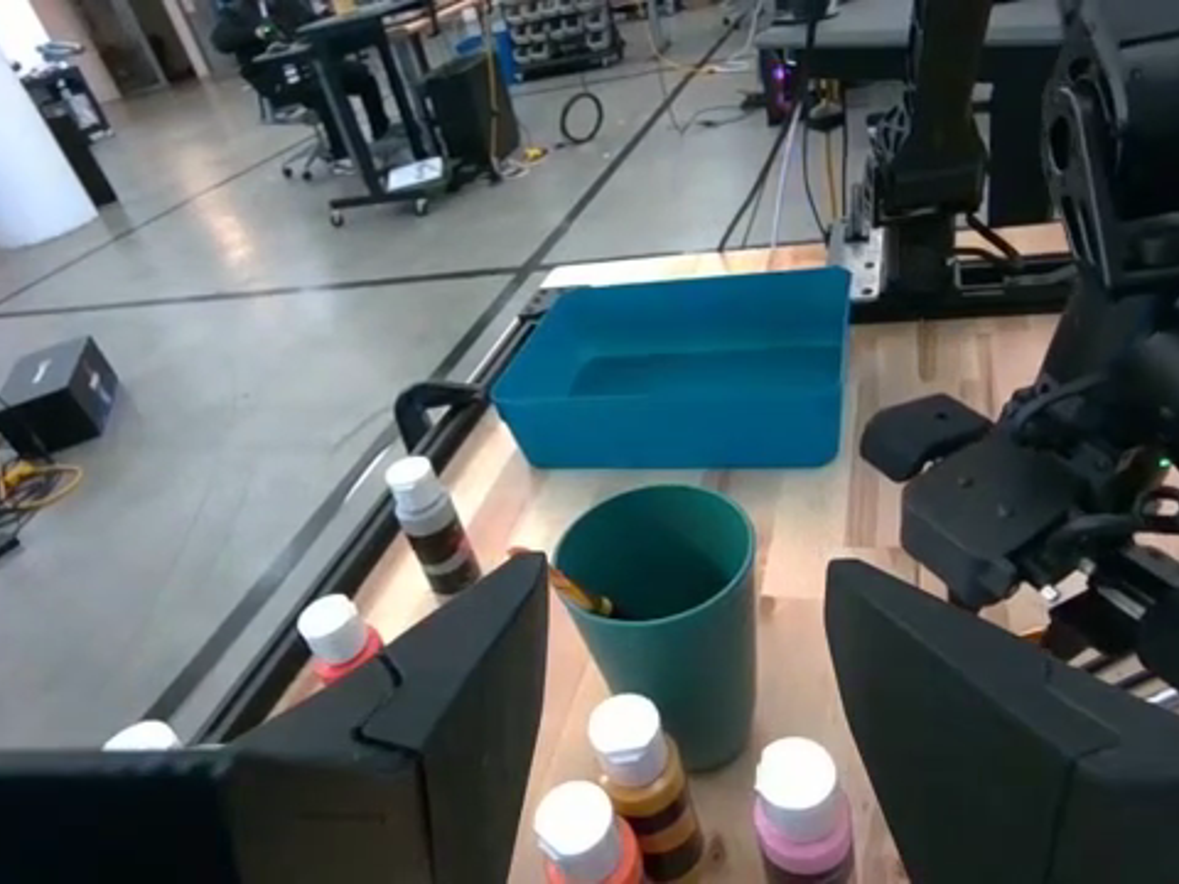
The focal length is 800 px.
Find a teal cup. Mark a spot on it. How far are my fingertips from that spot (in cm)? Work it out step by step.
Where the fingertips would meet: at (690, 588), depth ≈ 11.0 cm
Teal cup: at (654, 551), depth ≈ 37.6 cm
Forward = object depth − fingertip depth = 37.6 − 11.0 = 26.6 cm
Right of the fingertips ≈ 0.8 cm
Down from the fingertips ≈ 2.9 cm
Straight-line distance = √(forward² + right² + down²) = √(26.6² + 0.8² + 2.9²) = 26.8 cm
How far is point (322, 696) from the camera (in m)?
0.067
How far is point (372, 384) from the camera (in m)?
2.723
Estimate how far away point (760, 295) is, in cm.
66.3
